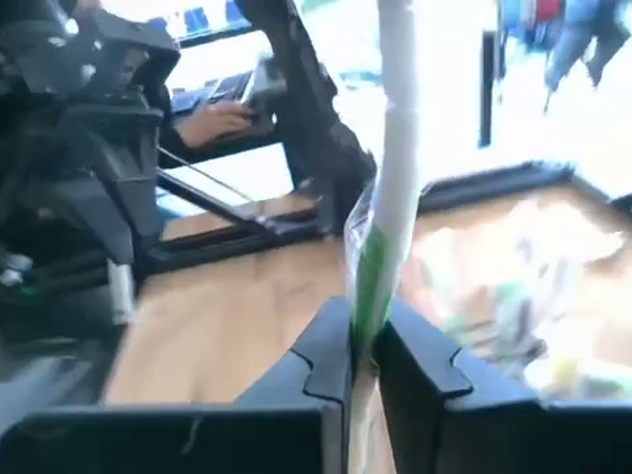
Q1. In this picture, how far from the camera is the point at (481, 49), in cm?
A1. 225.7

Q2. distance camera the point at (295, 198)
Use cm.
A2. 81.9

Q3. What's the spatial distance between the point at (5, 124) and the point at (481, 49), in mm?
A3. 2461

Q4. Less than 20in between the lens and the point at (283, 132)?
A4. no

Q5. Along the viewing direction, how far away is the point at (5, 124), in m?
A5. 0.254

